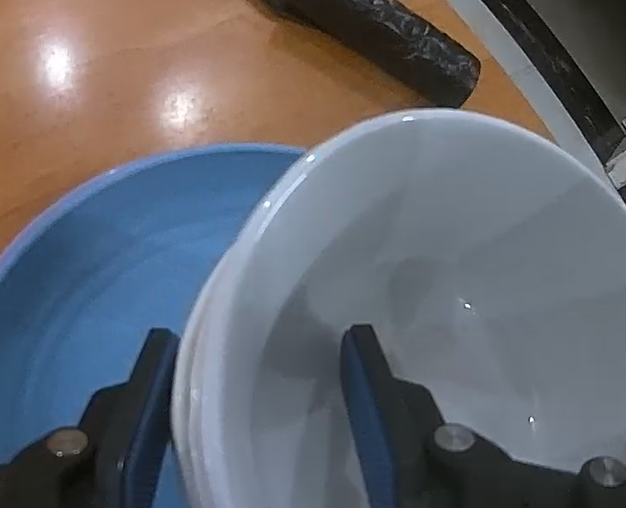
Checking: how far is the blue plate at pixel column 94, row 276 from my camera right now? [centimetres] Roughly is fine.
16 cm
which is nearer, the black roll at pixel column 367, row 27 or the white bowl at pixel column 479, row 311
The white bowl
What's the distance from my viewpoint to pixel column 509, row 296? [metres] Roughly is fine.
0.16 m
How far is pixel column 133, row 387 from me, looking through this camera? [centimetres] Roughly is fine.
9 cm
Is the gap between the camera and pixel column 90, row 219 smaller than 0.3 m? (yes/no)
Yes
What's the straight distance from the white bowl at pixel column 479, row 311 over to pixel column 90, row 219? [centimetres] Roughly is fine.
12 cm
